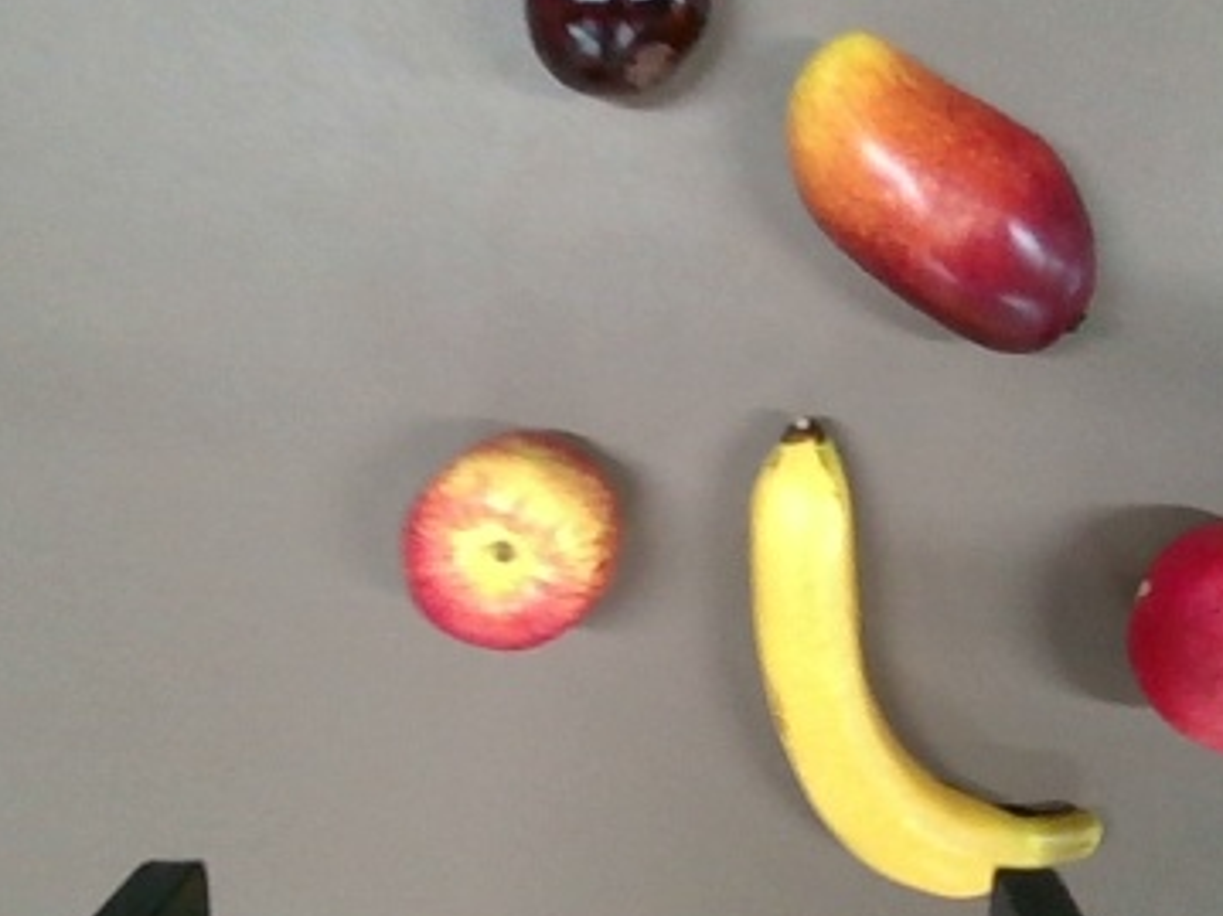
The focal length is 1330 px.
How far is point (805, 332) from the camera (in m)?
0.476
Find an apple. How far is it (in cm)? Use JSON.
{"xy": [512, 536], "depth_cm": 43.2}
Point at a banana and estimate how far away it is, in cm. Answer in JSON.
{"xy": [843, 679], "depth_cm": 46.0}
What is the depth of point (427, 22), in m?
0.468
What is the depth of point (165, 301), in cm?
49.6
